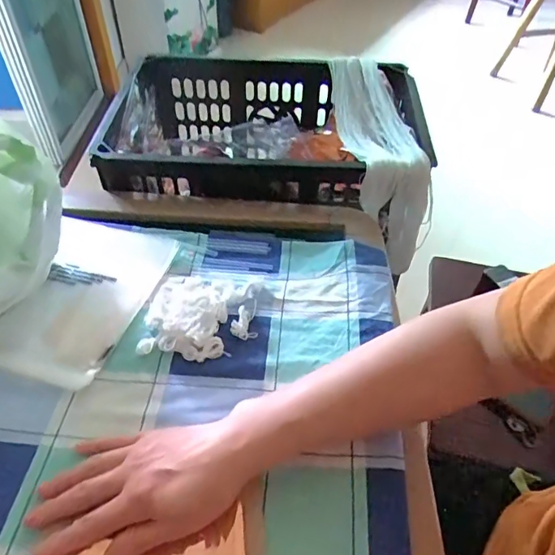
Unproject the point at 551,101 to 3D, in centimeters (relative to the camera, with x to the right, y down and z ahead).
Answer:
(140.9, -90.4, 245.0)

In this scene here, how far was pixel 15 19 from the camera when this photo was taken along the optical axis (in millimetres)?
1692

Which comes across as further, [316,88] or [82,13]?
[82,13]

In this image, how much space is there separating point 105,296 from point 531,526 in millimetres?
453

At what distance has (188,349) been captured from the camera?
1.466ft

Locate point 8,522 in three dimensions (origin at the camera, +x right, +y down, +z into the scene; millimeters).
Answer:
(-199, 181, 352)

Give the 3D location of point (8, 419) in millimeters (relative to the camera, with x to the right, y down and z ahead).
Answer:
(-228, 120, 404)

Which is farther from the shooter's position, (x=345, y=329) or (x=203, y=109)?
(x=203, y=109)

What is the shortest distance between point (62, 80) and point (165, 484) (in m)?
2.245

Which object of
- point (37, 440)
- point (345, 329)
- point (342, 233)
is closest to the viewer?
point (37, 440)

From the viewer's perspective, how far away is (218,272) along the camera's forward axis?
1.748 ft

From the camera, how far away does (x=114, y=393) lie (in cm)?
42.5

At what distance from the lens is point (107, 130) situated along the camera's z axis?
2.219 feet

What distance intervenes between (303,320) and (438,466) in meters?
0.230

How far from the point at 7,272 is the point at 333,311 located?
13.34 inches

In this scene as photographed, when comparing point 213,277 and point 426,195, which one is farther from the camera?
point 426,195

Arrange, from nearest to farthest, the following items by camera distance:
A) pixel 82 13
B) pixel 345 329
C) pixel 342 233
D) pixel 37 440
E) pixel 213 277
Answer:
1. pixel 37 440
2. pixel 345 329
3. pixel 213 277
4. pixel 342 233
5. pixel 82 13

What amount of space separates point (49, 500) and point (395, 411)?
268mm

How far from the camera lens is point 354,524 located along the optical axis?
355mm

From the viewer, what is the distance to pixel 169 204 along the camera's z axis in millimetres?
621

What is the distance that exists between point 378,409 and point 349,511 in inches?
3.14

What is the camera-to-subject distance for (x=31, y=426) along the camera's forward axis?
1.315 ft

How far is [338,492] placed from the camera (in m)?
0.370
